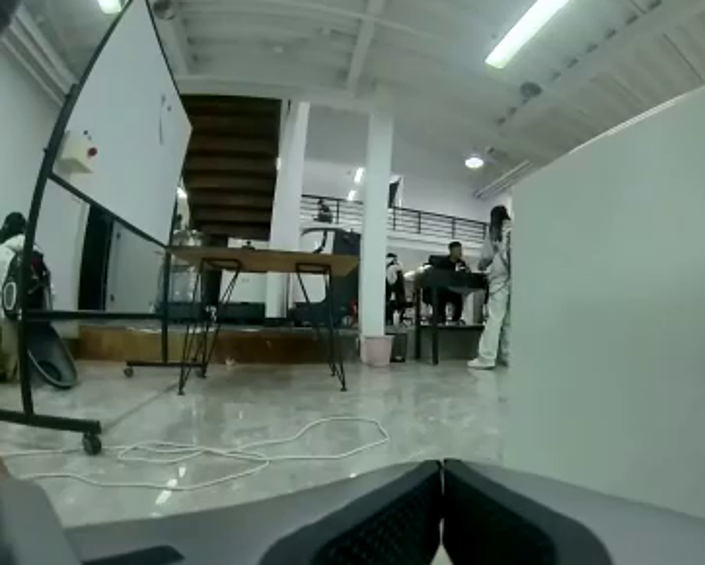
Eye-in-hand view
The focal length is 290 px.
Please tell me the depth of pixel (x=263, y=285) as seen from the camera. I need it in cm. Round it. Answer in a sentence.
Pixel (x=263, y=285) appears at a camera distance of 344 cm.

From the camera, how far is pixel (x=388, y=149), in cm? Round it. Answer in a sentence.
The distance from the camera to pixel (x=388, y=149) is 298 cm.

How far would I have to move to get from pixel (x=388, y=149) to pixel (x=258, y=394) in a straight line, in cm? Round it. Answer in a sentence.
From pixel (x=388, y=149) to pixel (x=258, y=394) it is 258 cm.

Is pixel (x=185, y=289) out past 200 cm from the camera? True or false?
true

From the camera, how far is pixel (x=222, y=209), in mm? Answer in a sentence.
From the viewpoint of this photo, pixel (x=222, y=209) is 4274 mm away.

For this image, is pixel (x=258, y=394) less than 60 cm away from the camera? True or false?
false

